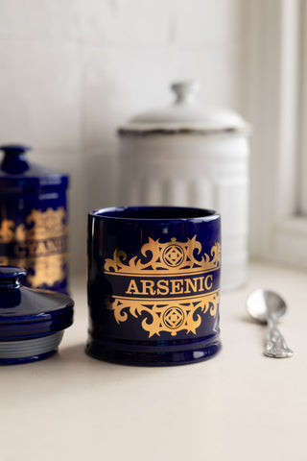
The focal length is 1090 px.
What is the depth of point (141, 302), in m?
0.721
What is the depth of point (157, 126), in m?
0.934
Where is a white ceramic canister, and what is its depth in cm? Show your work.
Pixel: (191, 168)
Edges: (153, 110), (245, 279)
Size in pixels = sqrt((245 - 153)^2 + (279 - 110)^2) = 192 px
Physical size ≈ 16.8 cm
Distance = focal length * physical size / size in pixels = 1090 * 16.8 / 192 = 95.4 cm
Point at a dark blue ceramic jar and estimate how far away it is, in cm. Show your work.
Pixel: (153, 285)
Edges: (153, 206), (153, 364)
Size in pixels = 364 - 206 = 158 px
Physical size ≈ 10.5 cm
Distance = focal length * physical size / size in pixels = 1090 * 10.5 / 158 = 72.4 cm
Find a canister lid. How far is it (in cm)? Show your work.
Pixel: (185, 116)
Edges: (119, 128), (240, 115)
Size in pixels = sqrt((240 - 119)^2 + (128 - 115)^2) = 122 px
Physical size ≈ 10.5 cm
Distance = focal length * physical size / size in pixels = 1090 * 10.5 / 122 = 93.8 cm
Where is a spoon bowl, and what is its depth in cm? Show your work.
Pixel: (265, 305)
Edges: (247, 303), (286, 307)
Size in pixels = sqrt((286 - 247)^2 + (307 - 303)^2) = 39 px
Physical size ≈ 3.1 cm
Distance = focal length * physical size / size in pixels = 1090 * 3.1 / 39 = 86.6 cm
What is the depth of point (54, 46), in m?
0.988
